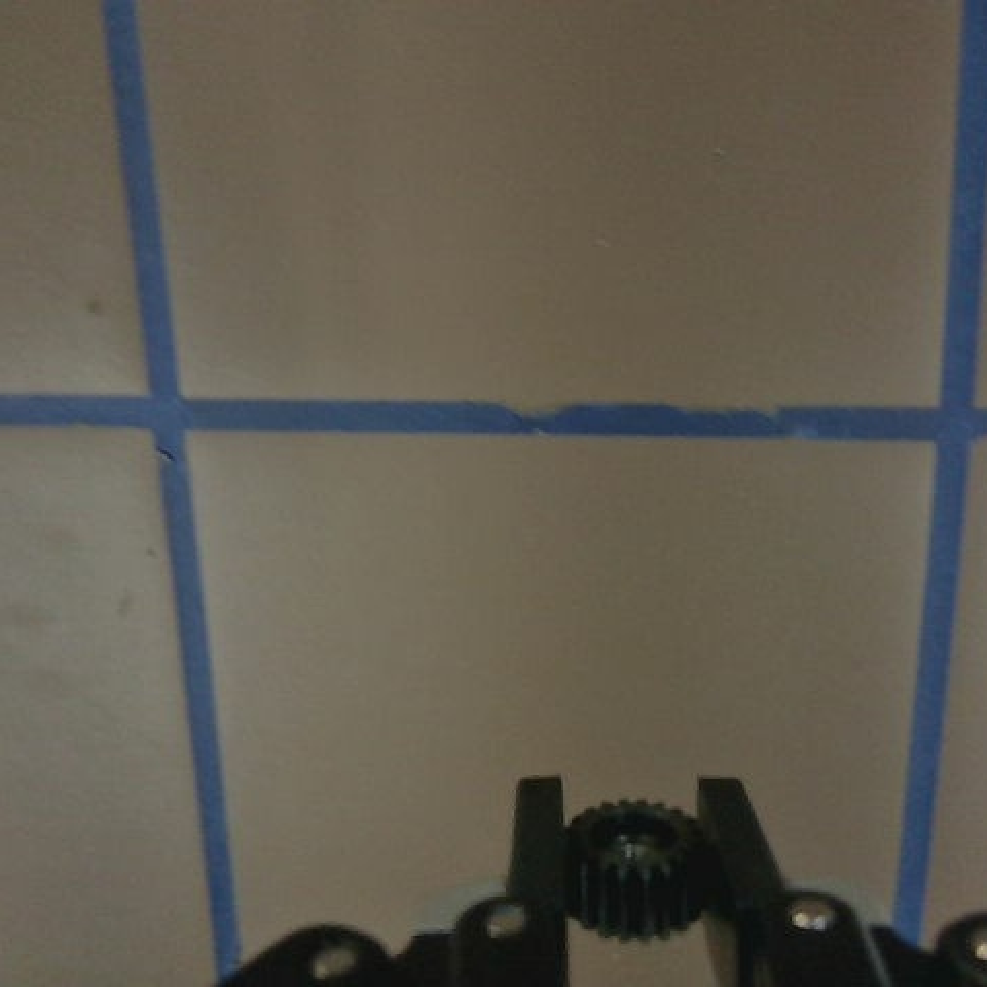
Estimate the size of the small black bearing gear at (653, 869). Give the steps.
Real span ≈ 1.8 cm
Opposite edges: (568, 869), (704, 869)
Span in the image = 704 − 568 = 136 px
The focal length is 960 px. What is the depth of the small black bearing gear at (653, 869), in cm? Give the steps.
Depth = focal length × real span / span in the image = 960 × 1.8 / 136 = 12.7 cm
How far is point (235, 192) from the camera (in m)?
0.28
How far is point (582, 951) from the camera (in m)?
0.11
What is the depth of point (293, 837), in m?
0.34
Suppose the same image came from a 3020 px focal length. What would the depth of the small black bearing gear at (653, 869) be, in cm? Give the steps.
Depth = focal length × real span / span in the image = 3020 × 1.8 / 136 = 40.0 cm
